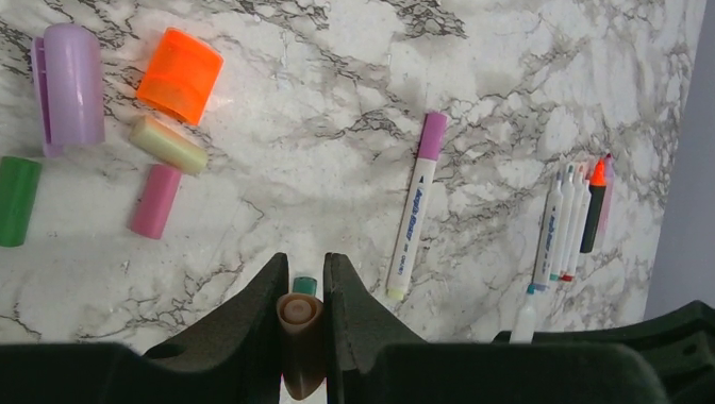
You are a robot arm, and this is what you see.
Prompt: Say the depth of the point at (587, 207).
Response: The photo places the point at (587, 207) at a depth of 19.0 in.

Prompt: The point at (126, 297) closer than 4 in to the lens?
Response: no

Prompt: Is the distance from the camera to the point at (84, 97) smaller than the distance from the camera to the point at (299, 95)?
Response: yes

